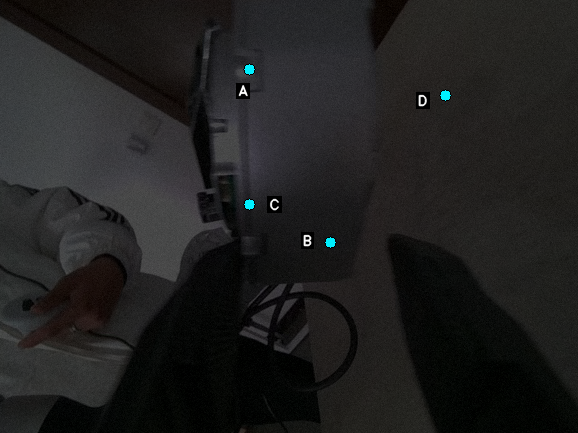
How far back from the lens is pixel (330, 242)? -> 0.090 meters
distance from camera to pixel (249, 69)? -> 0.080 meters
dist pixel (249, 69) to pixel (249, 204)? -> 0.030 meters
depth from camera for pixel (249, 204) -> 0.085 meters
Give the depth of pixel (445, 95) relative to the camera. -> 0.330 meters
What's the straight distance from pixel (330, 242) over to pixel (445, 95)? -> 0.303 meters
